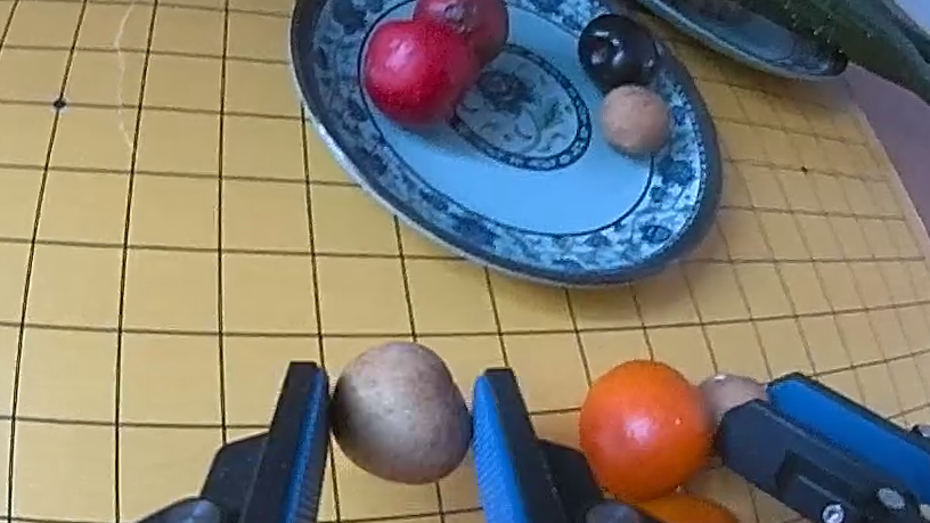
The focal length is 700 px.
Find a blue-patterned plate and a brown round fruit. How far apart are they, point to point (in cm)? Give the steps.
Blue-patterned plate: pixel (521, 181), depth ≈ 20.4 cm
Brown round fruit: pixel (400, 417), depth ≈ 11.3 cm
Gap across the image ≈ 5.6 cm
Depth gap = 20.4 - 11.3 = 9.1 cm
Distance = sqrt(gap across the image^2 + depth gap^2) = sqrt(5.6^2 + 9.1^2) = 10.7 cm
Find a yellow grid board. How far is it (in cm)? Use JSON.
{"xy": [46, 233], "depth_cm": 15.6}
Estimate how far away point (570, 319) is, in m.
0.186
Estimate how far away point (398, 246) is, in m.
0.184
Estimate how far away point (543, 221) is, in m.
0.198
